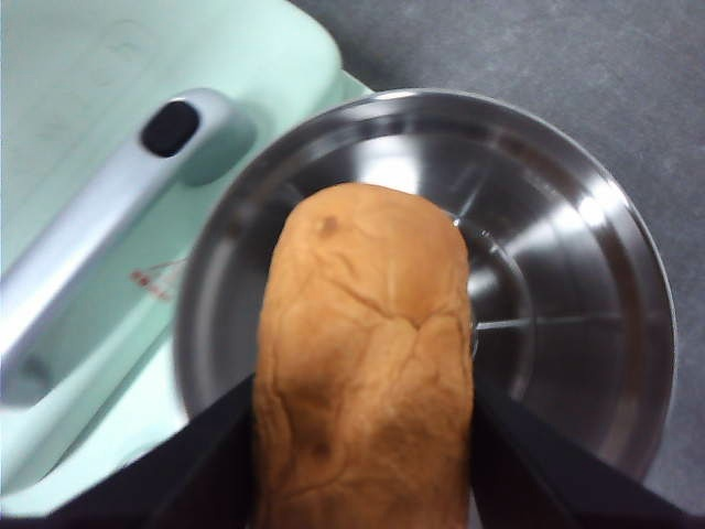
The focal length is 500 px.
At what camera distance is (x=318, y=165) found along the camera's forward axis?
17.4 cm

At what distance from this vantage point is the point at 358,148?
0.578ft

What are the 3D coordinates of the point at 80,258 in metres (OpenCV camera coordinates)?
(-0.095, -0.001, 0.169)

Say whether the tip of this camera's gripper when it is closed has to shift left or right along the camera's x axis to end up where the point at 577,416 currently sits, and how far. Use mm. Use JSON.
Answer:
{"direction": "right", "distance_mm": 74}

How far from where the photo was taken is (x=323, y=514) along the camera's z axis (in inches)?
3.20

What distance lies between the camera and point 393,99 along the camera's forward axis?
0.17 m

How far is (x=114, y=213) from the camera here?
0.17 m

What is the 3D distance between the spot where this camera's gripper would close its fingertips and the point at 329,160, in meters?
0.08

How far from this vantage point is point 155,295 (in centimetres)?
20.7

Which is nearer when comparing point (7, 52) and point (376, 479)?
point (376, 479)

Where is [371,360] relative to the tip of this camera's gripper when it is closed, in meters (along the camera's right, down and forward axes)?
(0.001, -0.012, -0.033)

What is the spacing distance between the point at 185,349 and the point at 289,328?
6.9 centimetres

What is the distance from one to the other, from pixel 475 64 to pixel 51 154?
9.83 inches

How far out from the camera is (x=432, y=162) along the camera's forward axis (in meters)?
0.18

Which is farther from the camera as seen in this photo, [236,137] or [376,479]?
[236,137]

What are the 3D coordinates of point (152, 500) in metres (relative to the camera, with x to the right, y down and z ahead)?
(-0.029, 0.033, 0.070)

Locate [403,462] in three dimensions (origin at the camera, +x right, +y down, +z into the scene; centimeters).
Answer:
(0.7, 3.5, 8.6)

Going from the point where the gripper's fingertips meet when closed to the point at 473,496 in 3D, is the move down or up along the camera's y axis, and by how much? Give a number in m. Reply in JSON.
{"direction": "down", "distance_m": 0.020}

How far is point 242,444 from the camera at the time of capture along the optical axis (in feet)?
0.32

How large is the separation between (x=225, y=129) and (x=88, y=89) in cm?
7.8

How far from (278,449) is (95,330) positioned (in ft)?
0.47

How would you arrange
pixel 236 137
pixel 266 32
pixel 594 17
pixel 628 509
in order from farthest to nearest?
pixel 594 17, pixel 266 32, pixel 236 137, pixel 628 509

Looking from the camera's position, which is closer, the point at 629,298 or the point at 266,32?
the point at 629,298

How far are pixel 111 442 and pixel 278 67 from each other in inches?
7.12

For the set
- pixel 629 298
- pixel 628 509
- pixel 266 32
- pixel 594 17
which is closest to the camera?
pixel 628 509

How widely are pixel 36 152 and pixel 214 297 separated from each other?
115 millimetres

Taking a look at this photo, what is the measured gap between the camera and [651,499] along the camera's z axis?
6.8 centimetres
